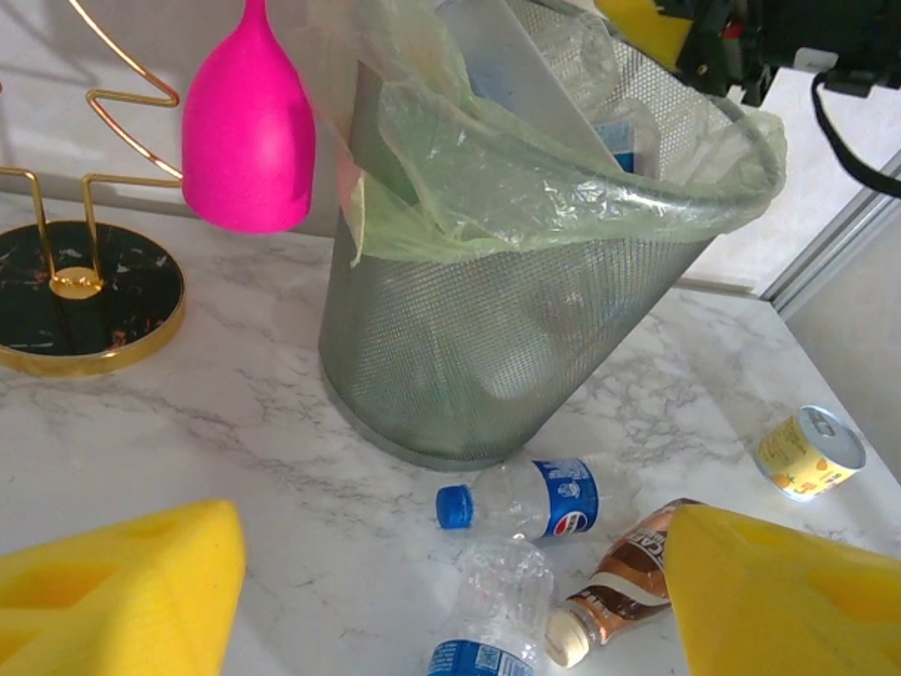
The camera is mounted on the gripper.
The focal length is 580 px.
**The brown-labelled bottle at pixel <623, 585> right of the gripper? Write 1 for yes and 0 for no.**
1

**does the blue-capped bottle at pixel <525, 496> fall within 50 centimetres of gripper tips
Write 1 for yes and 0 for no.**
1

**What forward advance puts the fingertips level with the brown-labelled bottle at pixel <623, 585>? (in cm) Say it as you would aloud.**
twenty centimetres

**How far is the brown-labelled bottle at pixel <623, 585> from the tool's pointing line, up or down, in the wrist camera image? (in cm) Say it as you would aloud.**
down by twenty-six centimetres

